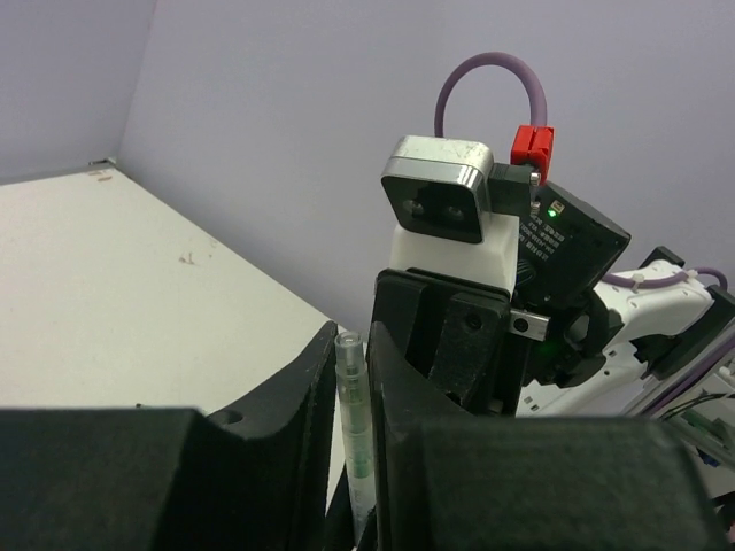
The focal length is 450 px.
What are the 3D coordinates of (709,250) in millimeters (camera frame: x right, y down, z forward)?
(468, -39, 620)

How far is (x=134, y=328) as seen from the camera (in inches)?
22.40

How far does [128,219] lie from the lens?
0.735m

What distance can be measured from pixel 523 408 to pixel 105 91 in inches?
32.66

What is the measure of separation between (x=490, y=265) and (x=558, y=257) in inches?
2.71

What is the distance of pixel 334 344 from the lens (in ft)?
0.420

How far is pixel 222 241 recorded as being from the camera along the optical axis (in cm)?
86.5

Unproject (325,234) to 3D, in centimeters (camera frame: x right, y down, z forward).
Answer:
(-8.7, -7.8, 79.6)

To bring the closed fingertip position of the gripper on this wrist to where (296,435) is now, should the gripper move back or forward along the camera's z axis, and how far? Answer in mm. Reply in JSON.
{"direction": "back", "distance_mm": 80}

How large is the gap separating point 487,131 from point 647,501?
687 mm

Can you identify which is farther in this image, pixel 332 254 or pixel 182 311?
pixel 332 254

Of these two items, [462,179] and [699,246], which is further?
[699,246]

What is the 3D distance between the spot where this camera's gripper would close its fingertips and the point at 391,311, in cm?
4.9

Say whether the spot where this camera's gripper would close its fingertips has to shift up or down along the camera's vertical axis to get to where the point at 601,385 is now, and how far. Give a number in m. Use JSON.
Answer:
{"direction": "down", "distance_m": 0.086}

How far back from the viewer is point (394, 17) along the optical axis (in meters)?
0.647

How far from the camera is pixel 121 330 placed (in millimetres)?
557

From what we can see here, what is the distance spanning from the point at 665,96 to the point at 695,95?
0.033m

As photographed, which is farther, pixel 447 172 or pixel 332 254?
pixel 332 254

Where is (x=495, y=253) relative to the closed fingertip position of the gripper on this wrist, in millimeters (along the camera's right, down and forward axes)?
(60, -35, 42)

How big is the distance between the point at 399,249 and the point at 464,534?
0.602 feet

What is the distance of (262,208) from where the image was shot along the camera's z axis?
81.7 cm

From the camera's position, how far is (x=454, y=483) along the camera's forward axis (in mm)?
32

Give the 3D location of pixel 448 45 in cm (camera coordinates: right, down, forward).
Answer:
(10.6, -33.5, 63.7)

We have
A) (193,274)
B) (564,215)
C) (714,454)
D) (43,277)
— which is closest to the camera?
(564,215)

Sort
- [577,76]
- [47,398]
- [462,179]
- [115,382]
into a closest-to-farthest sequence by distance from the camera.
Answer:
[462,179], [47,398], [115,382], [577,76]

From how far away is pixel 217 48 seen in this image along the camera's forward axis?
746mm

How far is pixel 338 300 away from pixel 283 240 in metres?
0.150
